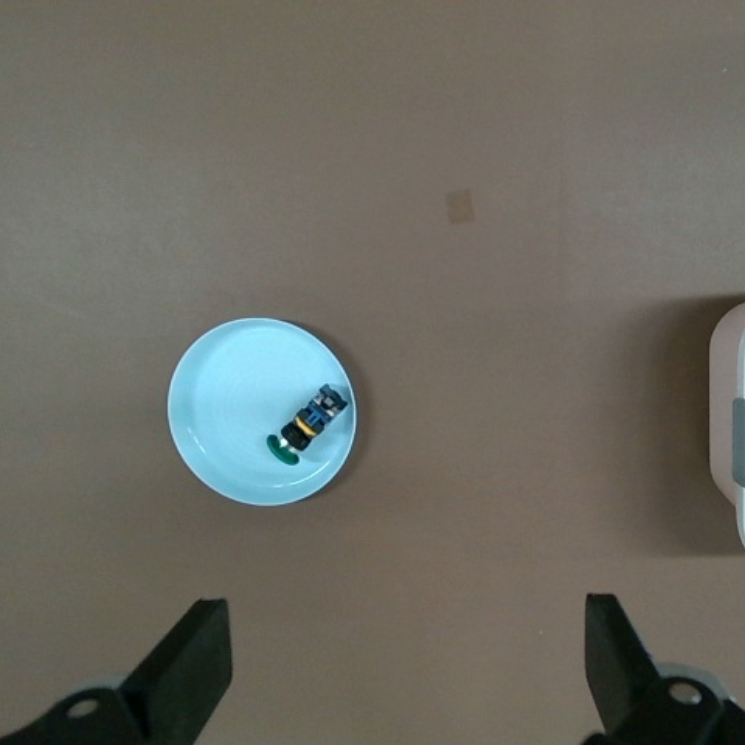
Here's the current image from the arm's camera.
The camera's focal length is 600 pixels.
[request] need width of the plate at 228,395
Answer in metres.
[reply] 0.186 metres.
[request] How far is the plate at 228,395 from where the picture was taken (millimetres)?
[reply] 593 millimetres.
